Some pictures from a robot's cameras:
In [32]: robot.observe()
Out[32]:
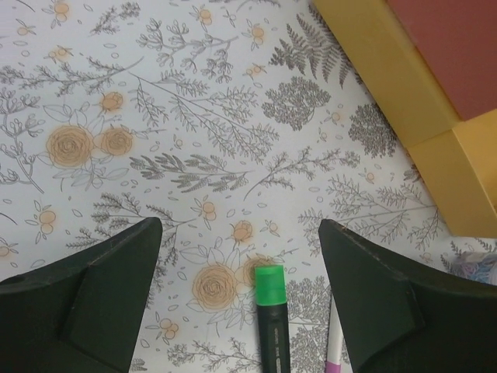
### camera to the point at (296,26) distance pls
332 mm

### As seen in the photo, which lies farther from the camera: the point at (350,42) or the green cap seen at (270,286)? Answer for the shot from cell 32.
The point at (350,42)

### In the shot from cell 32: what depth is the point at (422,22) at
238 mm

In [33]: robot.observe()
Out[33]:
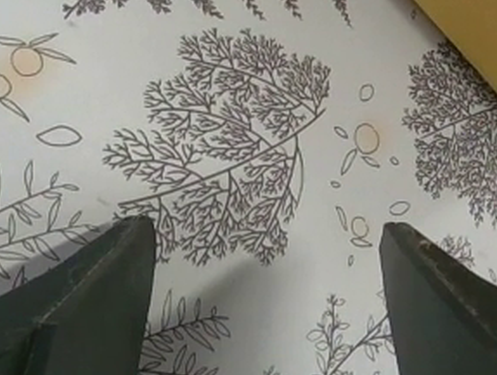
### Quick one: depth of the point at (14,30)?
147 mm

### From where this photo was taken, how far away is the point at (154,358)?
154 mm

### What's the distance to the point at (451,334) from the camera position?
92 mm

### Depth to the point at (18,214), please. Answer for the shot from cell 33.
143 mm

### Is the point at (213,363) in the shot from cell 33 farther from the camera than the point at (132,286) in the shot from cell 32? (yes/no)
Yes

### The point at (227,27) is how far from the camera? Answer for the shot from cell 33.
175 mm

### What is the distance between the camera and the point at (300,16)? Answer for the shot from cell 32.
335 mm

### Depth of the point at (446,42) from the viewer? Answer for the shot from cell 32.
230 mm

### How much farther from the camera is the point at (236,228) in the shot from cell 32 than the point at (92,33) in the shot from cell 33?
129 mm

